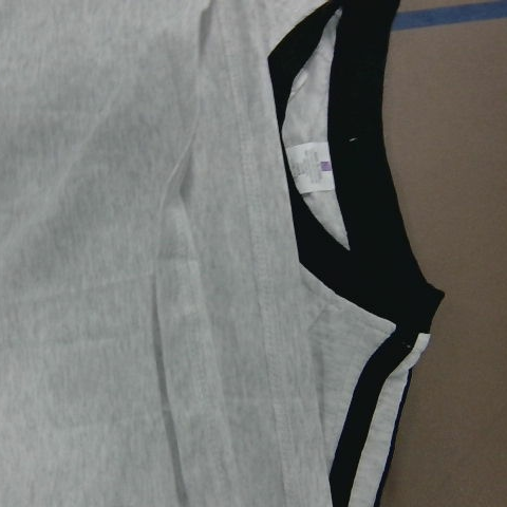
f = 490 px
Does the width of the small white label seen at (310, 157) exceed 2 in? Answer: No.
